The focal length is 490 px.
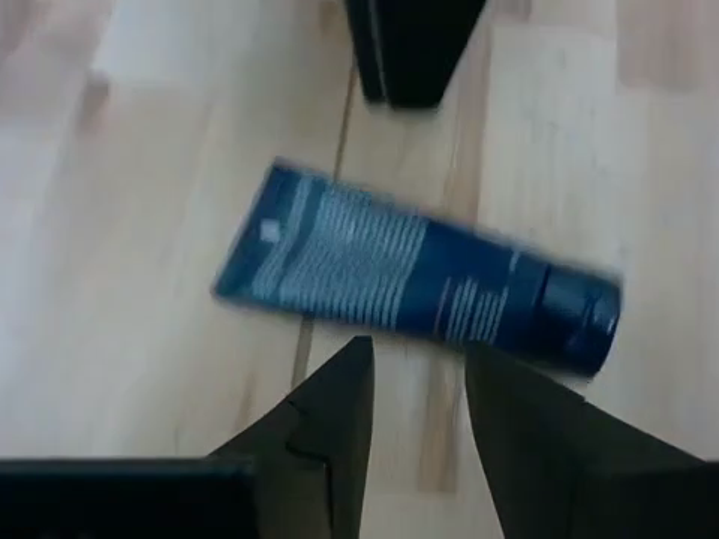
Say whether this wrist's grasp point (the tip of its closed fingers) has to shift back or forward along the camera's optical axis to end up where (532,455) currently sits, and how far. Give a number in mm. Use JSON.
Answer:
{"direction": "back", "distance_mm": 39}

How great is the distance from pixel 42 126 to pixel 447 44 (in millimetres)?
130

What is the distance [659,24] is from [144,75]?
0.179 metres

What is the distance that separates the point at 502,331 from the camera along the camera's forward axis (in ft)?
0.371

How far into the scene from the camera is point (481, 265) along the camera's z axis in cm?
11.6

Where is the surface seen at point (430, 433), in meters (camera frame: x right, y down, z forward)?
(0.019, 0.044, 0.128)

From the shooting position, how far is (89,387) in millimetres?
132

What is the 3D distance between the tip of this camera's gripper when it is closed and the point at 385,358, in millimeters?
26

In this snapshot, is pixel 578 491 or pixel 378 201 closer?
pixel 578 491

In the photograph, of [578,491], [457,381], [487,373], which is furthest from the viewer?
[457,381]

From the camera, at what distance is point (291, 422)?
67 mm

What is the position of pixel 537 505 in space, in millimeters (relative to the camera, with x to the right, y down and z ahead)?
(26, 34, 69)

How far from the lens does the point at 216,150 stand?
0.153 meters

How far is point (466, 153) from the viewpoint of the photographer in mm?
153

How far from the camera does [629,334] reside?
0.443ft

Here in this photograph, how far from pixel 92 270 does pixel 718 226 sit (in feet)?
0.618

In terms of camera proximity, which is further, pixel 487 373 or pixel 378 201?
pixel 378 201

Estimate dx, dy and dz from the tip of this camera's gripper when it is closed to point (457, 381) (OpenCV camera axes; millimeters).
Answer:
(13, 10, 23)

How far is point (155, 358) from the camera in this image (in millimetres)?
134

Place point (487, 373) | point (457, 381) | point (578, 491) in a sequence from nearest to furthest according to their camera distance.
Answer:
point (578, 491) → point (487, 373) → point (457, 381)

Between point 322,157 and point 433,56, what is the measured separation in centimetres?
5.6

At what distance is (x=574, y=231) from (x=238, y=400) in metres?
0.109

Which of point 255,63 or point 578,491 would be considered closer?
point 578,491

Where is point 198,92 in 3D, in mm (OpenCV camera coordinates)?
(-52, -58, 160)

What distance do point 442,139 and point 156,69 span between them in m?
0.097

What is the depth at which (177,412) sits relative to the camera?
0.426 feet

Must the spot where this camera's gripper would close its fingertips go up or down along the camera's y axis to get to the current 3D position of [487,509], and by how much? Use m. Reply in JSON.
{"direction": "down", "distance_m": 0.042}
